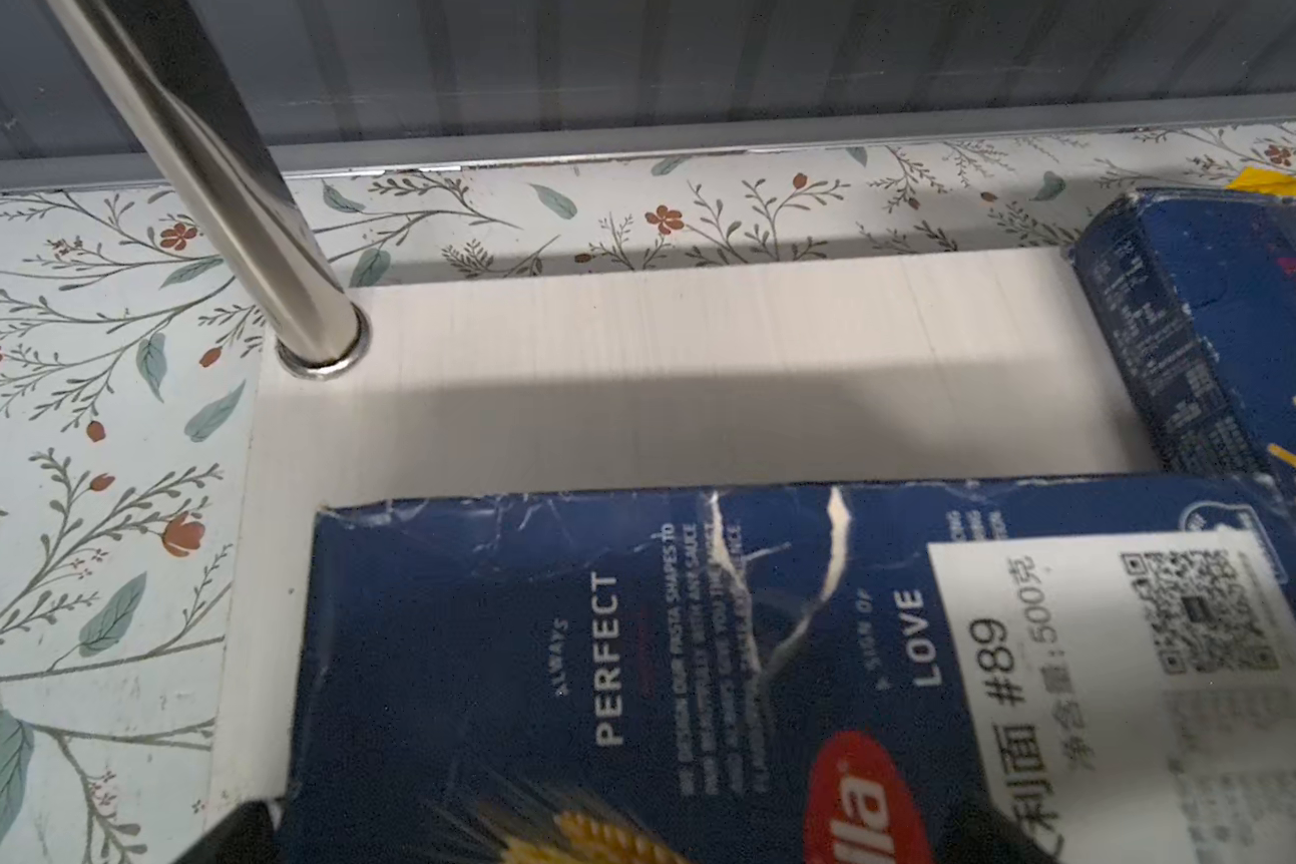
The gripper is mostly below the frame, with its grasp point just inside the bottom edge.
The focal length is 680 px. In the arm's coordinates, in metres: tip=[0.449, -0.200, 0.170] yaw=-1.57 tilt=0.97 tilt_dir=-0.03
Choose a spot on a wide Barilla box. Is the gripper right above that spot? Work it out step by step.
Wide Barilla box: pixel (665, 723)
Going straight down, the gripper lands at: (598, 841)
Gap right in the picture ~ 0.012 m
Gap up in the picture ~ 0.017 m
Picture right, in the arm's axes = (cos(yaw), sin(yaw)) = (cos(-1.57), sin(-1.57)) = (0.001, -1.000)
Picture up, in the arm's axes = (-sin(yaw), cos(yaw)) = (1.000, 0.001)
Move = gap right * picture right + gap up * picture up = 0.012 * (0.001, -1.000) + 0.017 * (1.000, 0.001) = (0.017, -0.012) m
Target = tip + move = (0.449, -0.200) + (0.017, -0.012) = (0.466, -0.212) m
Length of the move = sqrt(0.017**2 + (-0.012)**2) = 0.021 m
Lined up (within 0.02 m)? 0.021 >= 0.02, so no
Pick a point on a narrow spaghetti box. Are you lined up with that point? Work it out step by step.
Narrow spaghetti box: pixel (1273, 381)
Going straight down, the gripper lands at: (598, 841)
Gap right in the picture ~ 0.202 m
Gap up in the picture ~ 0.110 m
Picture right, in the arm's axes = (cos(yaw), sin(yaw)) = (cos(-1.57), sin(-1.57)) = (0.001, -1.000)
Picture up, in the arm's axes = (-sin(yaw), cos(yaw)) = (1.000, 0.001)
Move = gap right * picture right + gap up * picture up = 0.202 * (0.001, -1.000) + 0.110 * (1.000, 0.001) = (0.110, -0.202) m
Target = tip + move = (0.449, -0.200) + (0.110, -0.202) = (0.559, -0.402) m
Length of the move = sqrt(0.110**2 + (-0.202)**2) = 0.230 m
Lined up (within 0.02 m)? 0.230 >= 0.02, so no
